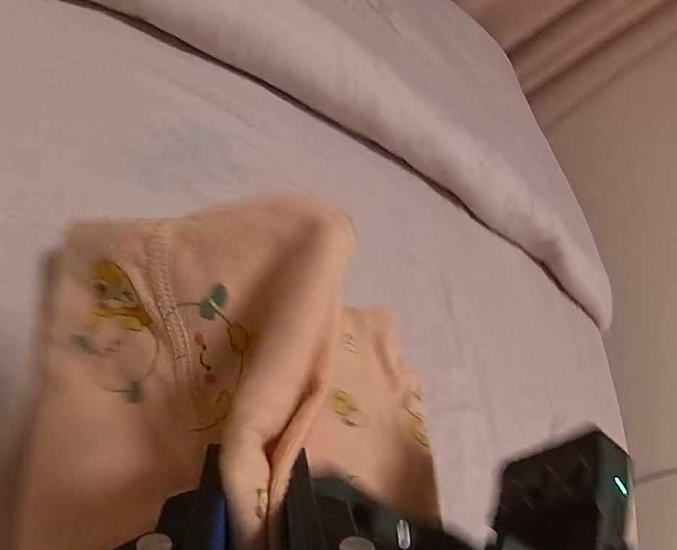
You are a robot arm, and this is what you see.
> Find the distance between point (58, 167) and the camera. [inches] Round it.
8 inches
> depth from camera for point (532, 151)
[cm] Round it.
79 centimeters
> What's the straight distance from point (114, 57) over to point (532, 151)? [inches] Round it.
29 inches
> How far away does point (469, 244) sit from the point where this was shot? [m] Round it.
0.51 meters
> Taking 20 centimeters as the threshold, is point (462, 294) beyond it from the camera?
yes
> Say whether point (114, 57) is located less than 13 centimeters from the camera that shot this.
no
